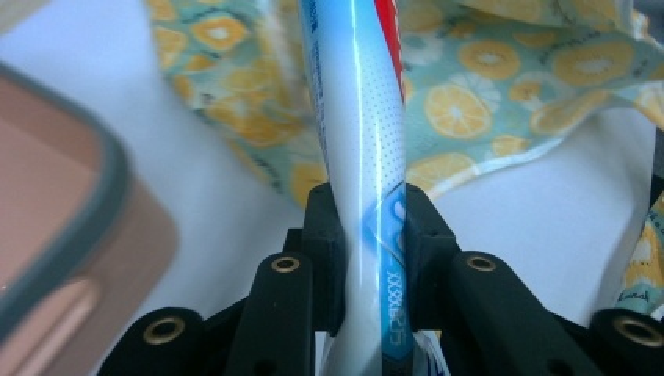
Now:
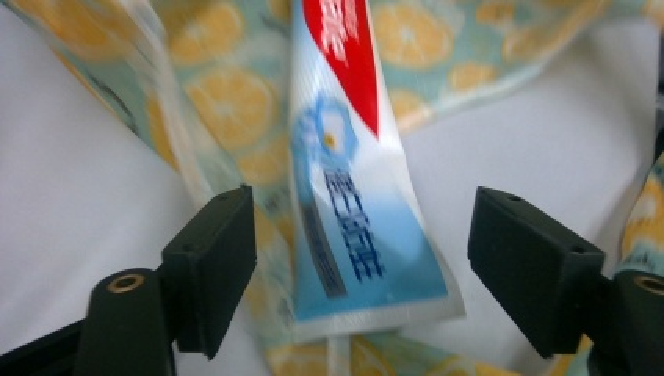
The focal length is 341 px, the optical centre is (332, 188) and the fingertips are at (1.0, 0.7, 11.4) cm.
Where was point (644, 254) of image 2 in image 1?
[645, 291]
